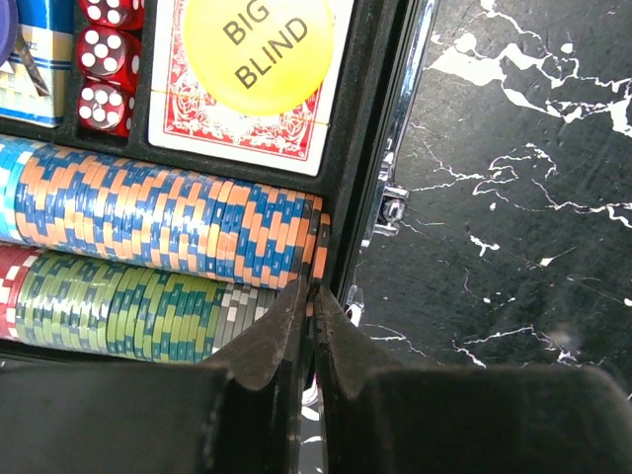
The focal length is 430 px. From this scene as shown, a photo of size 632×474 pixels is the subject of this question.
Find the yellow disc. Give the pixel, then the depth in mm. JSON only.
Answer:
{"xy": [258, 40], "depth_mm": 138}

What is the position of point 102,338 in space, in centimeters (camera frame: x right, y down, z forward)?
(-8.2, 3.9, 16.3)

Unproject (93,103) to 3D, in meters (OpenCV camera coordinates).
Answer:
(-0.080, -0.048, 0.153)

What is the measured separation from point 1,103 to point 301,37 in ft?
0.360

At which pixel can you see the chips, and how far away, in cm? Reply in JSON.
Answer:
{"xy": [150, 212], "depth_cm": 14.8}

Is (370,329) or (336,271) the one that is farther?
(370,329)

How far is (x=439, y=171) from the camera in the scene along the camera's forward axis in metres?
0.194

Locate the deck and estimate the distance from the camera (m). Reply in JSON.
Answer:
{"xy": [199, 123], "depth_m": 0.156}

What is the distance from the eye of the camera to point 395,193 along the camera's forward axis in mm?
163

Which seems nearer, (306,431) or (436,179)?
(436,179)

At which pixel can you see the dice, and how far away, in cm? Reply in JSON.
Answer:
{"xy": [107, 55], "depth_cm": 14.7}

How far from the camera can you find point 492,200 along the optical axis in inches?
7.88

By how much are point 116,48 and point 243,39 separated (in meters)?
0.046

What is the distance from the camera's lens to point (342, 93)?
0.153 meters

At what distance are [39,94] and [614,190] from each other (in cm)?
24.4

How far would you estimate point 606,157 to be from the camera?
19.5cm

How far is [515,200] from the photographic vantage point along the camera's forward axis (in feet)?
0.658

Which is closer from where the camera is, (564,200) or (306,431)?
(564,200)

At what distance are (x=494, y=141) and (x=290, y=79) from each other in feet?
0.331

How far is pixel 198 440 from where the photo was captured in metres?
0.032

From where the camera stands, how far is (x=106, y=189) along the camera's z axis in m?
0.147
